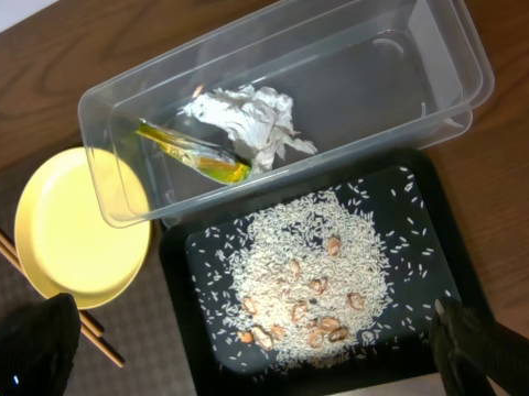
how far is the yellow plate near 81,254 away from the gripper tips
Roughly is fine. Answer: Estimated at 15 inches.
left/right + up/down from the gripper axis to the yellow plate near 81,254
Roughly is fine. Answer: You'd move 8 inches left and 7 inches down.
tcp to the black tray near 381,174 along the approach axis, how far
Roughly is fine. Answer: 10 inches or so.
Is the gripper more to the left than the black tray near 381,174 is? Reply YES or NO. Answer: YES
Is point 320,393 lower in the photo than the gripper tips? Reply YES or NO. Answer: YES.
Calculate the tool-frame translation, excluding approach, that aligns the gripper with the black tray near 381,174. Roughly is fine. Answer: Move 5 inches right and 2 inches down.
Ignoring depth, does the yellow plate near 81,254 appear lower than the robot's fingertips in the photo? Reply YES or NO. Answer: NO.
